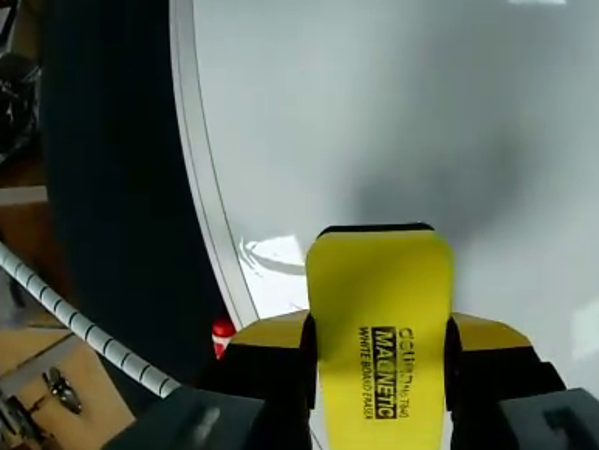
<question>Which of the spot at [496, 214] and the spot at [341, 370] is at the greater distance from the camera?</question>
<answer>the spot at [496, 214]</answer>
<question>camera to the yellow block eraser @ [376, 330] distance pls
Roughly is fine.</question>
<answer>95 mm</answer>
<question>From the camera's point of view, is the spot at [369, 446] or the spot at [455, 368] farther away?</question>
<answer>the spot at [369, 446]</answer>
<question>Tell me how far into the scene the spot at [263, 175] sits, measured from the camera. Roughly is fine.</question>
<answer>174 mm</answer>
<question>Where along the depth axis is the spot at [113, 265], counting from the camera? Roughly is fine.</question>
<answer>207 mm</answer>
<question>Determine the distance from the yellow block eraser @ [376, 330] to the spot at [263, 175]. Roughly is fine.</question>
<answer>107 mm</answer>
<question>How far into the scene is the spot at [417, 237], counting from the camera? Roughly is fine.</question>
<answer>93 mm</answer>
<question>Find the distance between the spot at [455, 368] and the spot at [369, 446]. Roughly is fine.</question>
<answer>54 mm</answer>
